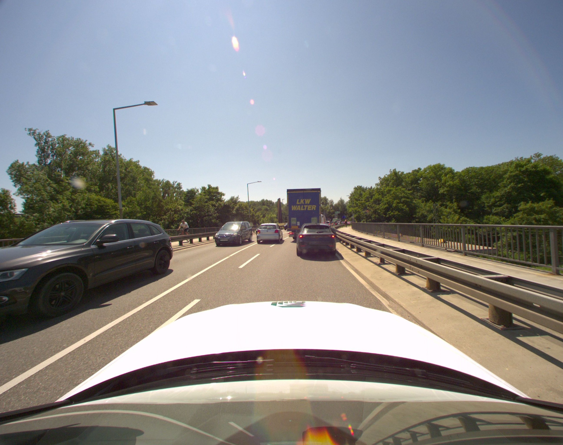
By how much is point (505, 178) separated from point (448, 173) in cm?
1373

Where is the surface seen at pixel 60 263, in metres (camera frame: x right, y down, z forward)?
(-3.88, 0.72, 3.62)

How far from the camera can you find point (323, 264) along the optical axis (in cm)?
727

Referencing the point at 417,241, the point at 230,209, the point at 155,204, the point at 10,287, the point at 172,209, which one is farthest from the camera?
the point at 155,204

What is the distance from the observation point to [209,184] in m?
39.3

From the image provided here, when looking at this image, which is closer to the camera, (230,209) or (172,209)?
(230,209)

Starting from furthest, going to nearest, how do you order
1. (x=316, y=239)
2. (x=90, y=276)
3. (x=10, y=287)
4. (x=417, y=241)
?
(x=417, y=241), (x=316, y=239), (x=90, y=276), (x=10, y=287)

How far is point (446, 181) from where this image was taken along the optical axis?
54.9 metres

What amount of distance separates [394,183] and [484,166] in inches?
863

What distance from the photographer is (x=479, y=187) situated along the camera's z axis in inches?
2252

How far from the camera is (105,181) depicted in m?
55.3

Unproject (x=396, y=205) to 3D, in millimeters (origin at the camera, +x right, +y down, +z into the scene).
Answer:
(23992, -3328, 45492)

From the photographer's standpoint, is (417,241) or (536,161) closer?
(417,241)

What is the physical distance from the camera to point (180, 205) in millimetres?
41001

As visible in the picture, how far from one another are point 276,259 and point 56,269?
19.7ft

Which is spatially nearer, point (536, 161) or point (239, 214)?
point (239, 214)

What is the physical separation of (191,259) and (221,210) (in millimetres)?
27632

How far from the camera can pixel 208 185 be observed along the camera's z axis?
129 ft

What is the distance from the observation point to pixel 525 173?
49.7 metres

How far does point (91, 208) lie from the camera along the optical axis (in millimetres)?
38411

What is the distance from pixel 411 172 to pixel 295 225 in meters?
68.6

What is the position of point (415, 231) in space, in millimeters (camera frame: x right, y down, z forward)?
(5926, 452, 9626)

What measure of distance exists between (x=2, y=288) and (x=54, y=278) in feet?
2.01
